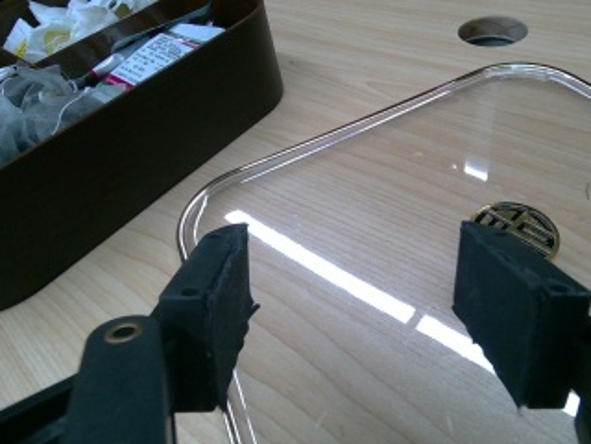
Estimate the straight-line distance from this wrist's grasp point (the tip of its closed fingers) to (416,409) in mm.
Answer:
73

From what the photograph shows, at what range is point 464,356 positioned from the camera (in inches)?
5.90

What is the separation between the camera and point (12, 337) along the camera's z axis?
20.0 centimetres

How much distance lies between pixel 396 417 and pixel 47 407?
115mm

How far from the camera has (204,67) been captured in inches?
9.00

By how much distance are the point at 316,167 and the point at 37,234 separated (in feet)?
0.48

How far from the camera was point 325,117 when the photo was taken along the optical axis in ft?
0.88

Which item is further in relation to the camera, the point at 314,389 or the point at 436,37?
the point at 436,37

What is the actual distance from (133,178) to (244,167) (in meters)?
0.06

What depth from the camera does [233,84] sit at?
0.25 meters

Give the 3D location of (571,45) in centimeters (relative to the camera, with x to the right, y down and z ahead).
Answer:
(19.3, -12.4, 26.8)

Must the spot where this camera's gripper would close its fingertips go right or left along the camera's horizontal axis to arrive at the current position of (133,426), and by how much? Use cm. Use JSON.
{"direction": "left", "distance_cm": 3.5}

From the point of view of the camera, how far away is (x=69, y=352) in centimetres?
18.8

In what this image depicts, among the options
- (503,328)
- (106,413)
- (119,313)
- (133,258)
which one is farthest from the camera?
(133,258)

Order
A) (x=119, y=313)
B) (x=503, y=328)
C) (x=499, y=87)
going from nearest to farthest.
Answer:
(x=503, y=328)
(x=119, y=313)
(x=499, y=87)

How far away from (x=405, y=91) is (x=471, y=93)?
43 millimetres

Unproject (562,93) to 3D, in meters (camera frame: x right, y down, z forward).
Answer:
(0.165, -0.079, 0.236)

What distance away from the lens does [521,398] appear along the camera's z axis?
7.3 centimetres

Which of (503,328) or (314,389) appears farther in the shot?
(314,389)

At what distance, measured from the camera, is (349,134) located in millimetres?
250

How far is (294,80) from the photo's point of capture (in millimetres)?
305

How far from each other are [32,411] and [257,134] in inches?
8.88

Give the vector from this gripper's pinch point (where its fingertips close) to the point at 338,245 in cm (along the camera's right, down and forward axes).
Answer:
(0.6, 0.5, 8.5)

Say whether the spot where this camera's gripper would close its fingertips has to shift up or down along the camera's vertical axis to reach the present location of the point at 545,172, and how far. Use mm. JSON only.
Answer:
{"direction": "up", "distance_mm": 32}

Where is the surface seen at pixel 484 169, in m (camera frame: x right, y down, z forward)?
(0.102, -0.028, 0.209)

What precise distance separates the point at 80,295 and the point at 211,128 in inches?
4.63
